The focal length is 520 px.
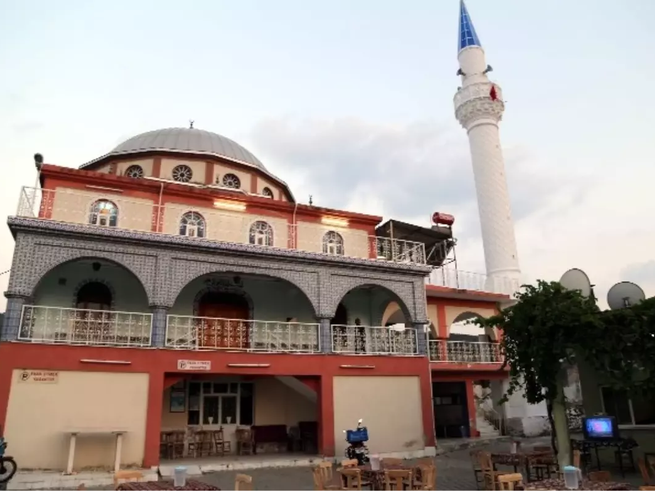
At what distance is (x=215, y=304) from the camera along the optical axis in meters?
16.7

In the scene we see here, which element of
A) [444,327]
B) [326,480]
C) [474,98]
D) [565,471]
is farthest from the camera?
[474,98]

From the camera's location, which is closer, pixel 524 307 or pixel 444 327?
pixel 524 307

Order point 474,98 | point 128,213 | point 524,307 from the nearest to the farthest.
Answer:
1. point 524,307
2. point 128,213
3. point 474,98

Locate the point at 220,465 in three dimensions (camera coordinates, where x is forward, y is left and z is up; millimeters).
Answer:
(12980, 2669, -5504)

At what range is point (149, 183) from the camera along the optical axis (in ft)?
51.8

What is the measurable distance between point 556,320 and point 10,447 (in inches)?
471

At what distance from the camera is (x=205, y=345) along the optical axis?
15.8 metres

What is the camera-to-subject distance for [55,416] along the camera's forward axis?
39.8 ft

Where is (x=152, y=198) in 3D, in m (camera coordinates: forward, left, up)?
(15.94, 5.36, 1.44)

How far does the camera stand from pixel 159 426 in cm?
1291

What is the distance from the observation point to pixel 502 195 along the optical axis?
25198 mm

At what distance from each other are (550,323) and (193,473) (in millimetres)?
8822

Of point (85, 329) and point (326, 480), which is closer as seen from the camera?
point (326, 480)

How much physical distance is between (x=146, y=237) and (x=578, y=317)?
34.8 ft

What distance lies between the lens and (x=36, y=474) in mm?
11515

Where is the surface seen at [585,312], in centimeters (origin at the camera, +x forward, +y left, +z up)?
(993, -498, -130)

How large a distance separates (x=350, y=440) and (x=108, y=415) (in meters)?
5.93

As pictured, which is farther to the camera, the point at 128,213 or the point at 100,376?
the point at 128,213

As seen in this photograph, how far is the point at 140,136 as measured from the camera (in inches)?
830

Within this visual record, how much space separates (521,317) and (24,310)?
11704mm

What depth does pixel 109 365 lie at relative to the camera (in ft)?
42.1

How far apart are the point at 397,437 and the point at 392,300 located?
4915 millimetres
